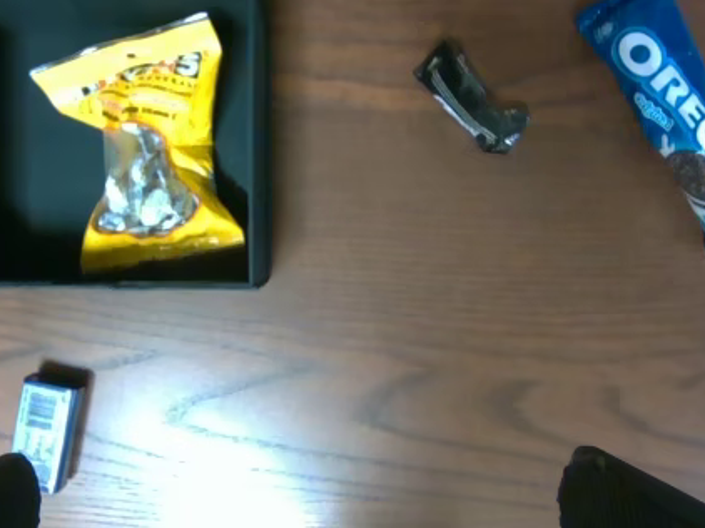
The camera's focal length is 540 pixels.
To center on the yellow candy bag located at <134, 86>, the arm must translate left.
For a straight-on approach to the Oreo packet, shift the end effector 21 cm to the right and 8 cm up.
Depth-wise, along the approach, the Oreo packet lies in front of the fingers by 30 cm.
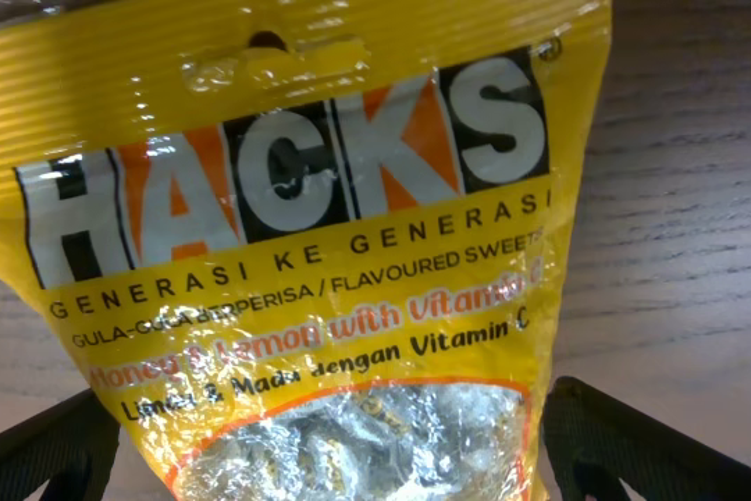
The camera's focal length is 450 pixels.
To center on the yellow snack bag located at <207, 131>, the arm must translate left.
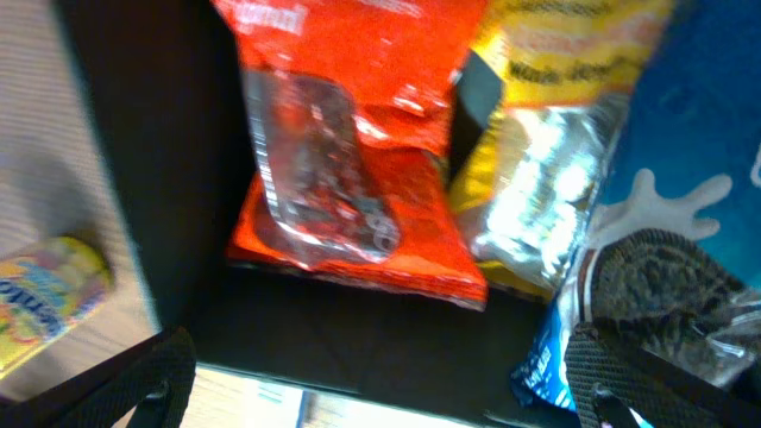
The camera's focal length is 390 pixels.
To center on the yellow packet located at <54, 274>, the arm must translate left.
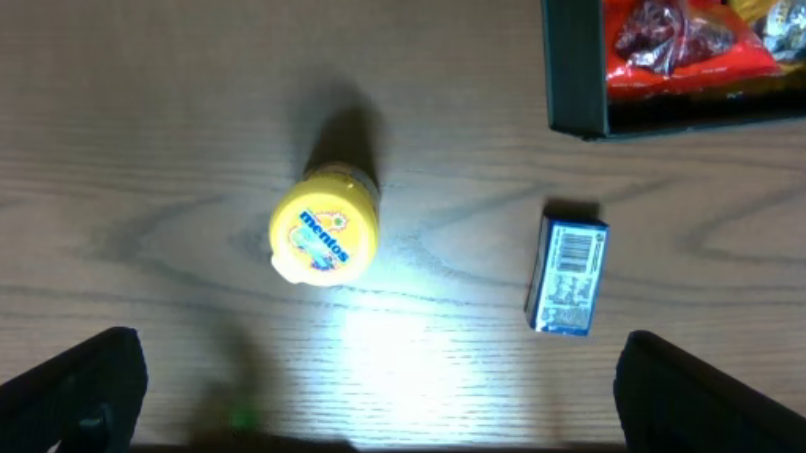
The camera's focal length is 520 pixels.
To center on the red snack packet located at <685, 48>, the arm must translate right.
